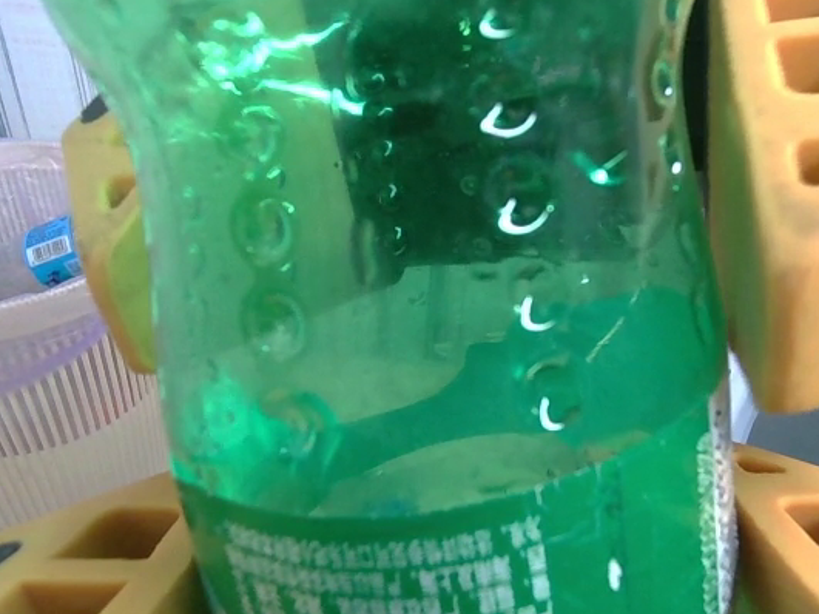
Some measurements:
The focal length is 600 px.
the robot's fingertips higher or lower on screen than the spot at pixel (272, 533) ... higher
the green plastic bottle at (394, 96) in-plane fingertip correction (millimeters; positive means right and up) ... -7, 62
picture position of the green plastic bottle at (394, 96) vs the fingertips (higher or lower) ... higher
